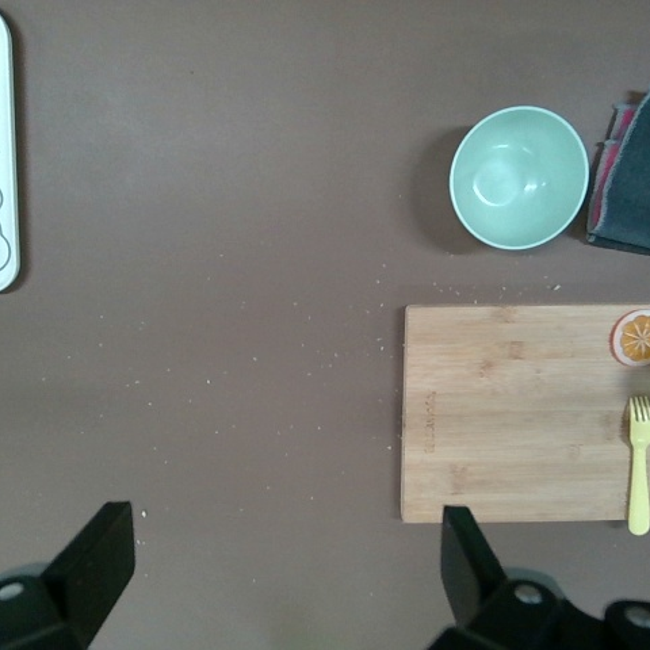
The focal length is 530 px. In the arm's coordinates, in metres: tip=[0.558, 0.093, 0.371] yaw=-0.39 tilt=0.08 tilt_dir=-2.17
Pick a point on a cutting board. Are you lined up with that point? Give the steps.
Cutting board: pixel (517, 392)
Where the gripper would land: (318, 316)
Error right in the picture ≈ 0.202 m
Error up in the picture ≈ -0.078 m
Picture right, in the arm's axes = (cos(yaw), sin(yaw)) = (cos(-0.39), sin(-0.39)) = (0.925, -0.380)
Picture up, in the arm's axes = (-sin(yaw), cos(yaw)) = (0.380, 0.925)
Move = error right * picture right + error up * picture up = 0.202 * (0.925, -0.380) + (-0.078) * (0.380, 0.925) = (0.157, -0.149) m
Target = tip + move = (0.558, 0.093) + (0.157, -0.149) = (0.715, -0.056) m
Length of the move = sqrt(0.157^2 + (-0.149)^2) = 0.216 m
Lined up (within 0.02 m)? 0.216 >= 0.02, so no
